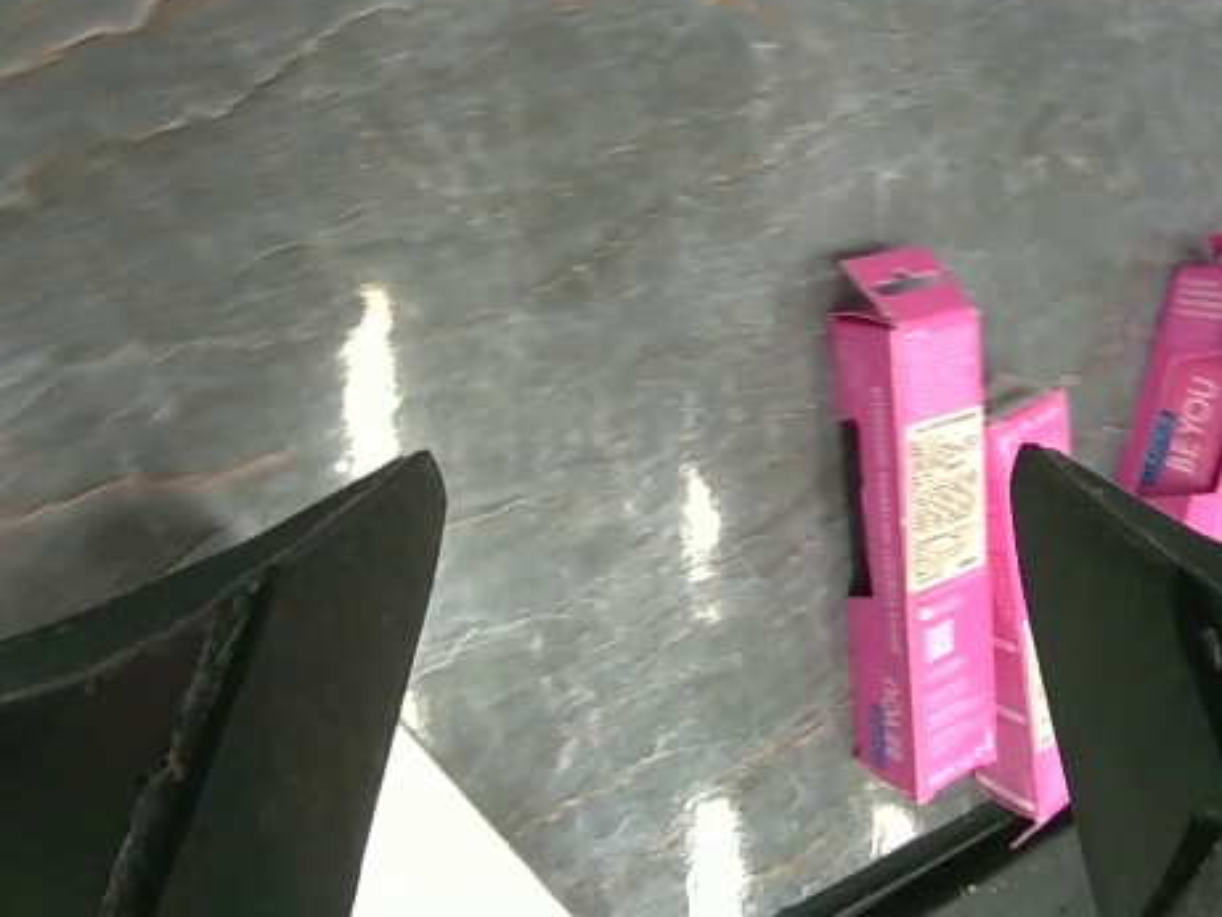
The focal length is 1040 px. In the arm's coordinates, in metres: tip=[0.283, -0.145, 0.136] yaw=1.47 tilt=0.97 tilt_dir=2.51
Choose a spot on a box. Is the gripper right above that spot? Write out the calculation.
Box: at (899, 329)
Where the gripper would land: (416, 389)
Offset right in the image ≈ 0.133 m
Offset up in the image ≈ 0.010 m
Image right, in the arm's axes = (cos(yaw), sin(yaw)) = (cos(1.47), sin(1.47)) = (0.101, 0.995)
Image up, in the arm's axes = (-sin(yaw), cos(yaw)) = (-0.995, 0.101)
Move = offset right · image right + offset up · image up = 0.133 · (0.101, 0.995) + 0.010 · (-0.995, 0.101) = (0.003, 0.133) m
Target = tip + move = (0.283, -0.145) + (0.003, 0.133) = (0.286, -0.012) m
Length of the move = √(0.003² + 0.133²) = 0.133 m
Lined up (within 0.02 m)? 0.133 ≥ 0.02, so no
